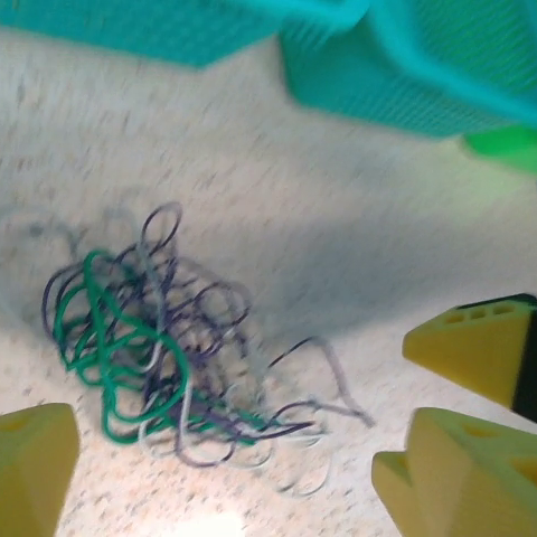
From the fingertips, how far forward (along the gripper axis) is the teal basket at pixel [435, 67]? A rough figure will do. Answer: about 21 cm
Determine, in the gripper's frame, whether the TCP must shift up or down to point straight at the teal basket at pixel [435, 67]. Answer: up
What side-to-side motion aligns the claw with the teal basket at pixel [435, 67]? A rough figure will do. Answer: 11 cm right
